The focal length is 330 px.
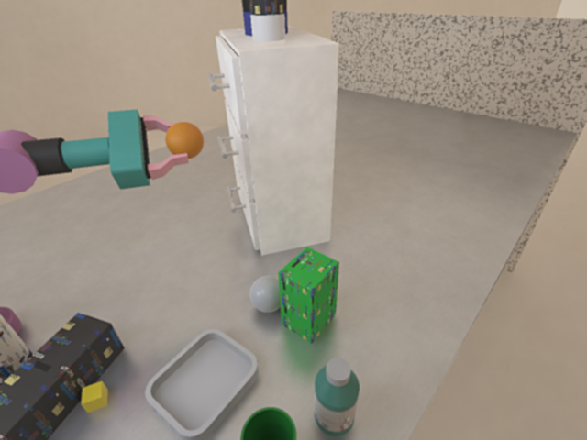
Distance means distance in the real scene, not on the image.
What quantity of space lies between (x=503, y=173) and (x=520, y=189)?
0.312 ft

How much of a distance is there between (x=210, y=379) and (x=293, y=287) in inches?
7.72

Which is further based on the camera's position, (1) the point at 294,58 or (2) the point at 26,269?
(2) the point at 26,269

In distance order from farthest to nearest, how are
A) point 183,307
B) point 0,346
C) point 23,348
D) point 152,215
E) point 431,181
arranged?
1. point 431,181
2. point 152,215
3. point 183,307
4. point 23,348
5. point 0,346

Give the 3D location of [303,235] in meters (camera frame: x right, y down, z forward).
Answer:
(0.022, 0.035, 0.765)

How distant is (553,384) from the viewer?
4.086ft

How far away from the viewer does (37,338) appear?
600mm

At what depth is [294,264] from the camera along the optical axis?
54.3 centimetres

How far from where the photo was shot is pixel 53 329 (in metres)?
0.615

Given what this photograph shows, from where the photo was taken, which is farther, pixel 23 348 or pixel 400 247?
pixel 400 247

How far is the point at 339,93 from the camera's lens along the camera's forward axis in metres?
1.804

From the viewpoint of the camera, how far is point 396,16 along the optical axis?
5.009 ft

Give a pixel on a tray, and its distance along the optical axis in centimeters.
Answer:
(202,384), 52.0 centimeters

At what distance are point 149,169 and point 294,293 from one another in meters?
0.294

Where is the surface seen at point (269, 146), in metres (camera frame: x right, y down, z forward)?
(-0.045, -0.137, 0.620)

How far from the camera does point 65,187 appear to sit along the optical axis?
104.8 centimetres

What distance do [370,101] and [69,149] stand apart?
1474mm

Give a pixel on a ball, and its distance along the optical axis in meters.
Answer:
(266,293), 0.594 meters

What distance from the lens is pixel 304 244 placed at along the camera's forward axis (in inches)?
30.77

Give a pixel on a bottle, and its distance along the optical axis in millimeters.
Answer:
(336, 397), 410 millimeters

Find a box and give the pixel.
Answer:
[308, 293]
